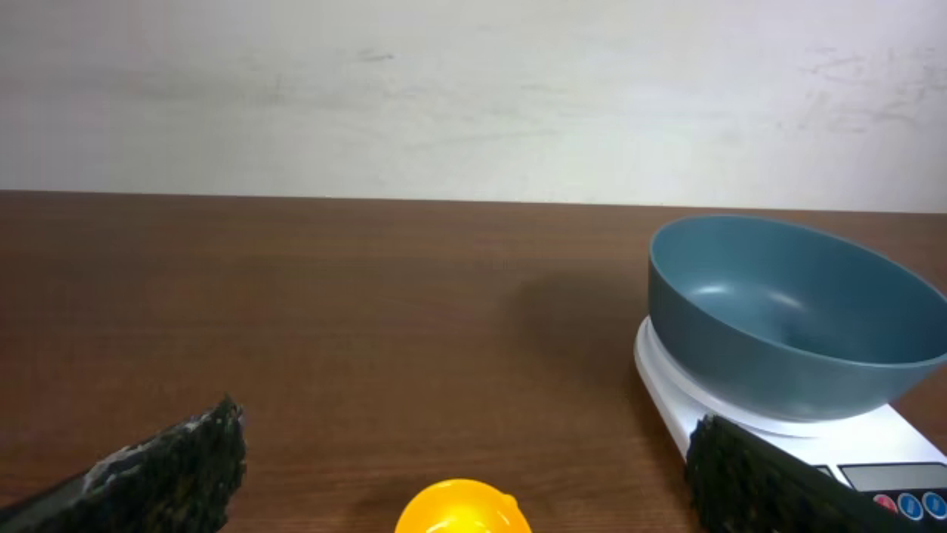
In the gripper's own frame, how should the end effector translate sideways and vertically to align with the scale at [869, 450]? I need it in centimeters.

Right: 23.7 centimeters; down: 15.1 centimeters

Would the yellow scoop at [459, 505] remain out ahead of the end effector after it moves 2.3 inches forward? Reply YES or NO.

YES

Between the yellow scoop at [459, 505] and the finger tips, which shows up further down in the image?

The yellow scoop at [459, 505]

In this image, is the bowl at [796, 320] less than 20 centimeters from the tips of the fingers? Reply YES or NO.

NO

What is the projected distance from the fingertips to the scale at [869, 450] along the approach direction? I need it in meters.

0.137 meters

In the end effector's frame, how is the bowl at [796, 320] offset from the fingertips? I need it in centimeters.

Right: 24.2 centimeters; down: 12.1 centimeters; forward: 23.3 centimeters

